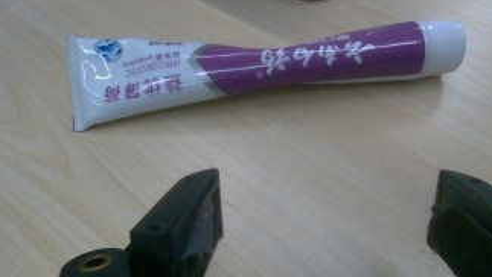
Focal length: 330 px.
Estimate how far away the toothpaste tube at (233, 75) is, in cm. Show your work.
Actual size ≈ 19.0 cm
Endpoints: (73, 83), (458, 66)
Size in the image = √((458 - 73)² + (83 - 66)²) = 385 px
Depth = focal length · actual size / size in the image = 330 · 19.0 / 385 = 16.3 cm
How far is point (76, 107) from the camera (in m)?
0.160
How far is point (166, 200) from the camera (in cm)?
7.7
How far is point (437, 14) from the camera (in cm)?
21.9
